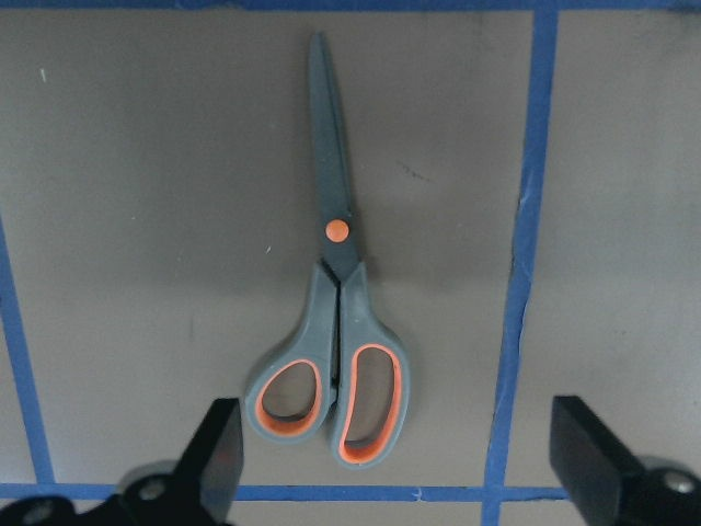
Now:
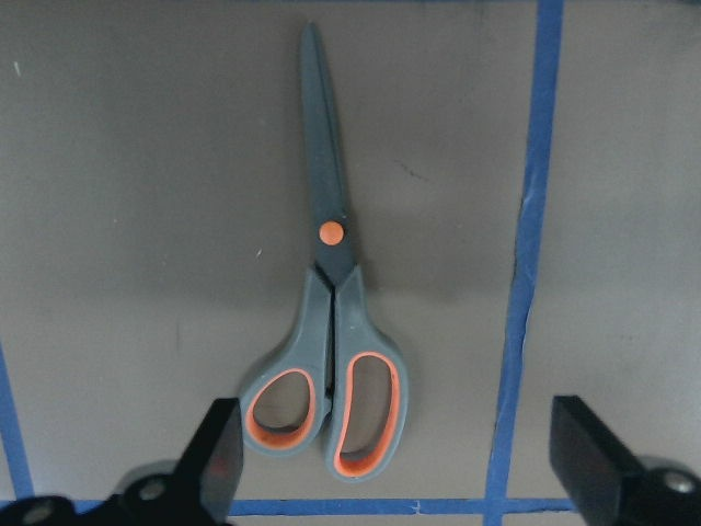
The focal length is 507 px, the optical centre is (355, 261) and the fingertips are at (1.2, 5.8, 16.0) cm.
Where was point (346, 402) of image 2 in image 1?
[351, 392]
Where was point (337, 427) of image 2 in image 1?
[342, 416]
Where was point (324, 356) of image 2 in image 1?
[330, 348]
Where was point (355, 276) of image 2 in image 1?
[359, 272]
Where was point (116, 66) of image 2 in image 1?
[137, 73]
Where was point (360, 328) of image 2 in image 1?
[364, 321]
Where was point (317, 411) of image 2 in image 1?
[322, 400]
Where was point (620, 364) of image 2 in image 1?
[614, 357]
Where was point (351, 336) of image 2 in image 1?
[356, 329]
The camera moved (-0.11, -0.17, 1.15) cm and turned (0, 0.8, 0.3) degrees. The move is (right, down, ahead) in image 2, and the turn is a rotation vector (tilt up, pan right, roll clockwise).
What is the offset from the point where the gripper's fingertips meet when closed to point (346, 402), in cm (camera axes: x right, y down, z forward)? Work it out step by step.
Same point in image 1: (351, 392)
Lens distortion: small
Corrected for the turn = (351, 392) rotated by (0, -0.8, -0.3) degrees = (345, 392)
Parallax in y = 392 − 402 = -10 px
Pixels from centre = 392 − 261 = 131 px
Depth = (focal length × move down − pixels from centre × move ahead) / parallax = (507 × (-0.17) − 131 × 1.15) / (-10) = (-86.19 − 150.65) / (-10) = -236.84 / (-10) = 23.7 cm
Right of the camera = (x − centre x) × depth / focal length = (346 − 355) × 23.7 / 507 = -0.4 cm
Down from the camera = (y − centre y) × depth / focal length = (402 − 261) × 23.7 / 507 = 6.6 cm
Offset = (right, down, depth) − fingertips = (-0.4, 6.6, 23.7) − (1.2, 5.8, 16.0) = (-1.6, 0.8, 7.7) cm
Would closing now pinch that exact spot? no
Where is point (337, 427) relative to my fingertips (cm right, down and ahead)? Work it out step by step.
Same point in image 1: (342, 416)
Lens distortion: small
Corrected for the turn = (342, 416) rotated by (0, -0.8, -0.3) degrees = (336, 416)
Parallax in y = 416 − 427 = -11 px
Pixels from centre = 416 − 261 = 155 px
Depth = (focal length × move down − pixels from centre × move ahead) / parallax = (507 × (-0.17) − 155 × 1.15) / (-11) = (-86.19 − 178.25) / (-11) = -264.44 / (-11) = 24.0 cm
Right of the camera = (x − centre x) × depth / focal length = (337 − 355) × 24.0 / 507 = -0.9 cm
Down from the camera = (y − centre y) × depth / focal length = (427 − 261) × 24.0 / 507 = 7.9 cm
Offset = (right, down, depth) − fingertips = (-0.9, 7.9, 24.0) − (1.2, 5.8, 16.0) = (-2.1, 2.1, 8.0) cm
Would closing now pinch that exact spot? no
